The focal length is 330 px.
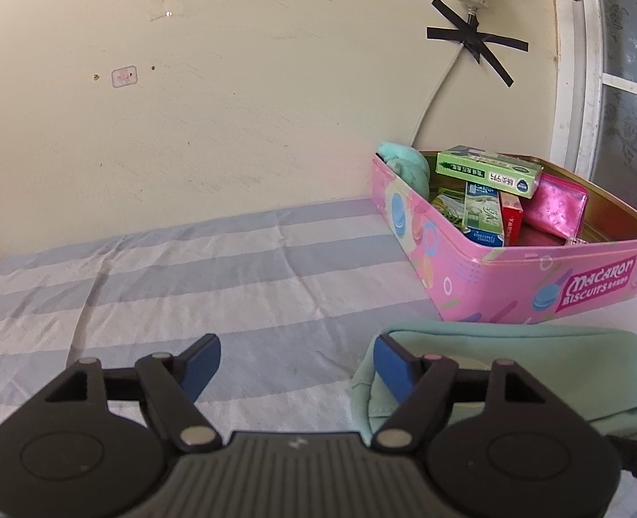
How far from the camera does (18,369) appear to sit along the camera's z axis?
0.188m

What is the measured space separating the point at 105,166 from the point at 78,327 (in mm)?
233

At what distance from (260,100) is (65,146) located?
0.899 ft

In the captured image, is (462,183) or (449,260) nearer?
(449,260)

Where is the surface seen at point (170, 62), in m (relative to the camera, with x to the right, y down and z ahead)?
(-0.177, -0.244, 0.328)

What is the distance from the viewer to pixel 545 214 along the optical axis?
0.357m

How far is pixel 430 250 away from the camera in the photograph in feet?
0.869

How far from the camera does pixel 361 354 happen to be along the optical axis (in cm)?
22.2

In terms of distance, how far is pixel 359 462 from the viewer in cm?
5.2

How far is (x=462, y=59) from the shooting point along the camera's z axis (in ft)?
1.373

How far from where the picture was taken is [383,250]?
1.127 feet

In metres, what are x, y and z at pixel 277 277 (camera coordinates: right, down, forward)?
(-0.038, 0.017, 0.306)

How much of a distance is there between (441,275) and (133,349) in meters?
0.246

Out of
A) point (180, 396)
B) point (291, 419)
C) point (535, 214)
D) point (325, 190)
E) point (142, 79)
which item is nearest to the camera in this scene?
point (180, 396)

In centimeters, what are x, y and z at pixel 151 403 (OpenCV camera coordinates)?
(-4.0, 3.5, 6.7)

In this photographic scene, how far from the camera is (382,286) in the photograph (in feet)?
0.946

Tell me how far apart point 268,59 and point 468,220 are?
303 millimetres

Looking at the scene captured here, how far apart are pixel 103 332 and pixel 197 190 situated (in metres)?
0.245

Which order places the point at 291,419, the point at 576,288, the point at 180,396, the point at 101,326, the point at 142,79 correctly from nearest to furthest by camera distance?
the point at 180,396, the point at 291,419, the point at 576,288, the point at 101,326, the point at 142,79

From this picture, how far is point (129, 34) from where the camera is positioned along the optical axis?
0.955 ft

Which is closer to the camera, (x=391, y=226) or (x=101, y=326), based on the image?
(x=101, y=326)

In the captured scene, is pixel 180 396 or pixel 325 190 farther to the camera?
pixel 325 190

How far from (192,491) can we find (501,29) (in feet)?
2.142
